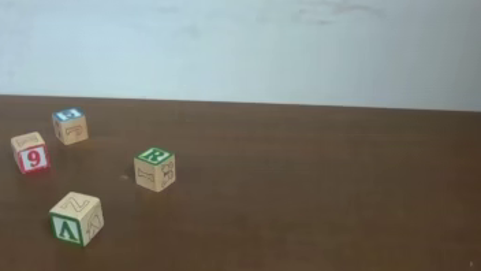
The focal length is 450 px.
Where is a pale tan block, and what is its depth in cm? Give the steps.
Location: (77, 212)
Endpoints: (49, 211), (102, 225)
Size in the image = √((102 - 49)² + (225 - 211)²) = 55 px
Physical size ≈ 4.5 cm
Depth = focal length × physical size / size in the image = 450 × 4.5 / 55 = 36.8 cm
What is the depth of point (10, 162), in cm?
48.7
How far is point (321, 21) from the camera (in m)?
0.560
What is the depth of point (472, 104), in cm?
59.7
